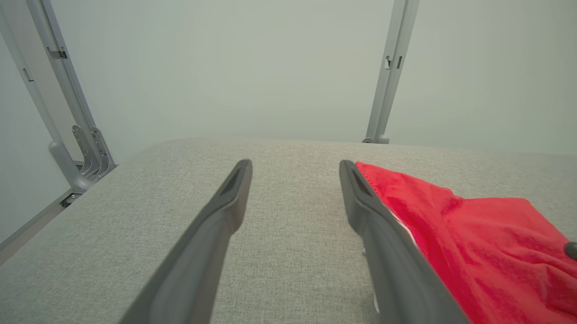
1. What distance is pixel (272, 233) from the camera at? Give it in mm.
It's roughly 241 millimetres from the lens.
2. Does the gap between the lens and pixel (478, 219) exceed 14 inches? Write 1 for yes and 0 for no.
0
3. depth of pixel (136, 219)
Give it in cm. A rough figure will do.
26 centimetres or so.
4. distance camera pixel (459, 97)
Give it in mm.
The depth is 692 millimetres.
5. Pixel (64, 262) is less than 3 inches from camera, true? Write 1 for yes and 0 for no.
0
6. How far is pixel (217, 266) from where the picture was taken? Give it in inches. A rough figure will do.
About 3 inches.
